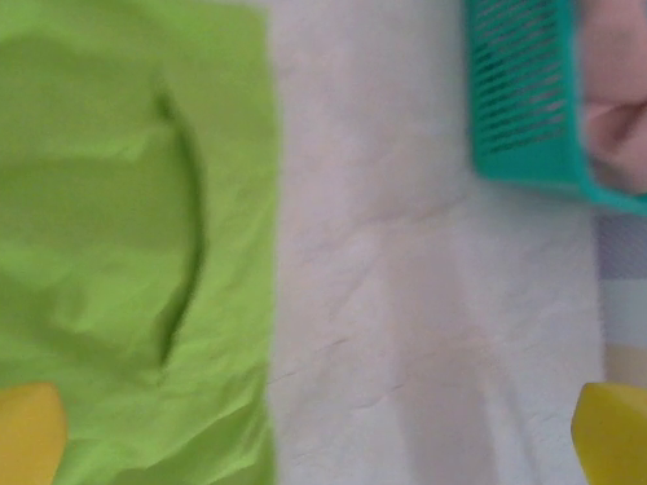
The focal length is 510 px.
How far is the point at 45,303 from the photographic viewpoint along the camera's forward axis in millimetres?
168

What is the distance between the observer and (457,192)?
17.35 inches

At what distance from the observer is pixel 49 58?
185 mm

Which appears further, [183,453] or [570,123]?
[570,123]

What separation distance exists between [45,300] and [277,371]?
0.154m

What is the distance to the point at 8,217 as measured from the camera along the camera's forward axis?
16.2 centimetres

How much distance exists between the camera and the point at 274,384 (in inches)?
11.54

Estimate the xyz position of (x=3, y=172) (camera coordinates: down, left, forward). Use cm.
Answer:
(-2.3, 10.8, 16.7)

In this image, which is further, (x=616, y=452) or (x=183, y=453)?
(x=183, y=453)

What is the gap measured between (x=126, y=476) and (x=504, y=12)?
42.9 centimetres

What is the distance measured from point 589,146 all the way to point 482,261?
13.1 centimetres

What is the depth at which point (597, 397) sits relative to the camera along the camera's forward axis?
0.292 ft

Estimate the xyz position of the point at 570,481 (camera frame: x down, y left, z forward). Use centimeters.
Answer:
(25.9, -26.7, 56.1)

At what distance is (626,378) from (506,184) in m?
0.367

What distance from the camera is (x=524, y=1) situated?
401mm

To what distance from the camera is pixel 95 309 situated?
175 millimetres

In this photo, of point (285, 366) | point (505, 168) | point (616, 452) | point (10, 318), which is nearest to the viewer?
point (616, 452)

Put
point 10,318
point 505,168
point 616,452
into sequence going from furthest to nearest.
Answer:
point 505,168 → point 10,318 → point 616,452

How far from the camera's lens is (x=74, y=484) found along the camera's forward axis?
0.594ft

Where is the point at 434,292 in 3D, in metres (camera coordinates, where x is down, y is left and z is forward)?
(0.040, -0.088, 0.407)

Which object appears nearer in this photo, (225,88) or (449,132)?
(225,88)

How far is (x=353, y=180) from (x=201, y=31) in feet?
0.513

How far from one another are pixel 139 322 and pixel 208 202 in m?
0.052
